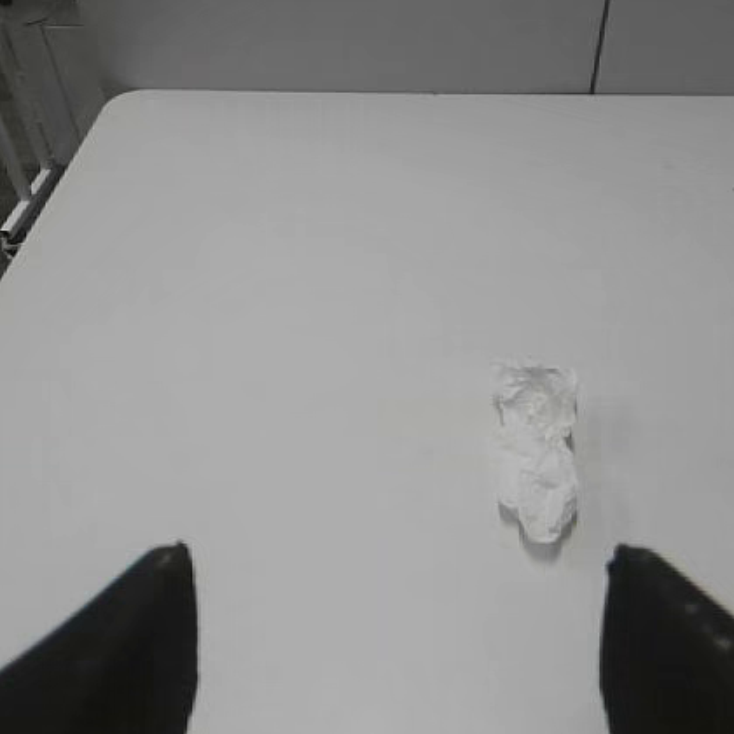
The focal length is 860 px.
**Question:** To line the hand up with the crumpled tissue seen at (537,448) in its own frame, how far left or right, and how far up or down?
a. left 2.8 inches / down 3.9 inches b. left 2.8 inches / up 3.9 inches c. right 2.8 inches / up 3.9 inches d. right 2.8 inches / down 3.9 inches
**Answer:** d

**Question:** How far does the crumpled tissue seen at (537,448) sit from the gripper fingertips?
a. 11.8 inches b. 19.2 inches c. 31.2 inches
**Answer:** a

